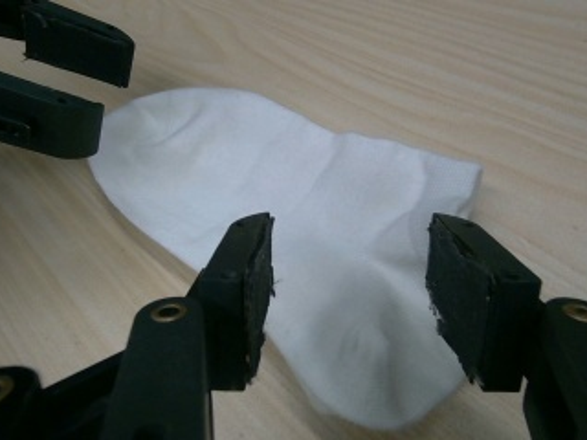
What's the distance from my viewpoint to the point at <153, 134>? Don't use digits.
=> one hundred eighty-eight millimetres
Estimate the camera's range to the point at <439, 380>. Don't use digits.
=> one hundred twelve millimetres
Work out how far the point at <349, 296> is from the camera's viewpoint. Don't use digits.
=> one hundred sixteen millimetres
